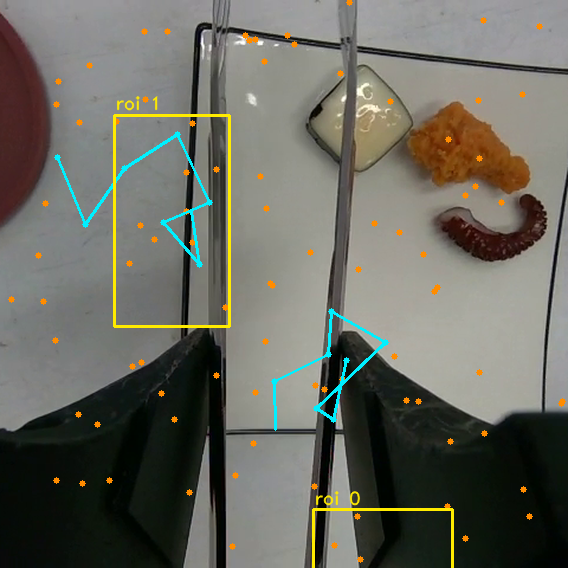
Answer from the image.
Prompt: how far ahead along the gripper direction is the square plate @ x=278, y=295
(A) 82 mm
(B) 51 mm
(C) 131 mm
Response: A

